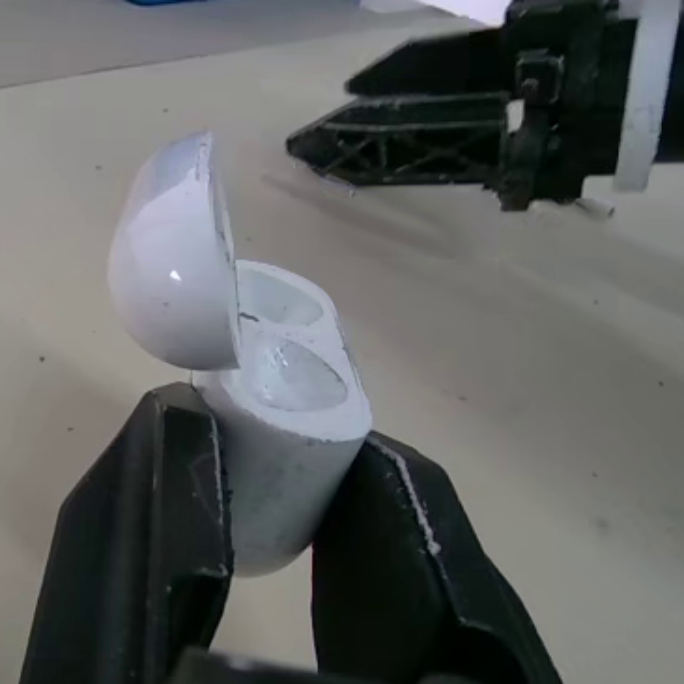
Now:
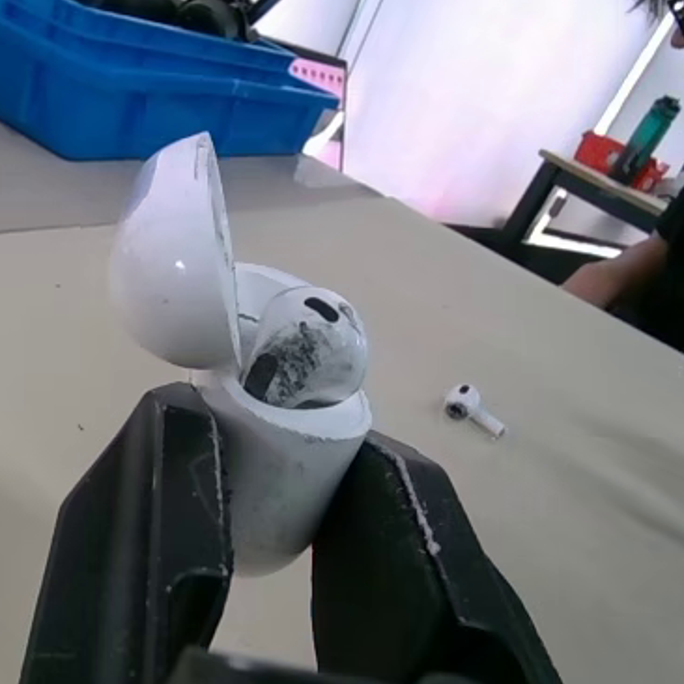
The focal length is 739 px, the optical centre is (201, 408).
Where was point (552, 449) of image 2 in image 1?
[657, 224]
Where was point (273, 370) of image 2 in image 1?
moved
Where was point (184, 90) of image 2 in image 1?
out of view
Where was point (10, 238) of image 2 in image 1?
[108, 74]
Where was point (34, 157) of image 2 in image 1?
[109, 4]
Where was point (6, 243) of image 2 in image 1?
[106, 79]
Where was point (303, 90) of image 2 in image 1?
out of view
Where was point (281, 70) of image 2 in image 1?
out of view
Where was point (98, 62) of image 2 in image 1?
out of view
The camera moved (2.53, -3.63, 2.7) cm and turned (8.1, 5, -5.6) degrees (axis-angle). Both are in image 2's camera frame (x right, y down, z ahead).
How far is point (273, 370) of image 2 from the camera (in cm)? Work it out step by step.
Match in image 1: it moved, so can't triangulate
Depth by eye ≈ 7.7 cm
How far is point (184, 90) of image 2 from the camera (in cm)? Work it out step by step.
Match in image 1: out of view, so can't triangulate
Depth by eye ≈ 47.5 cm
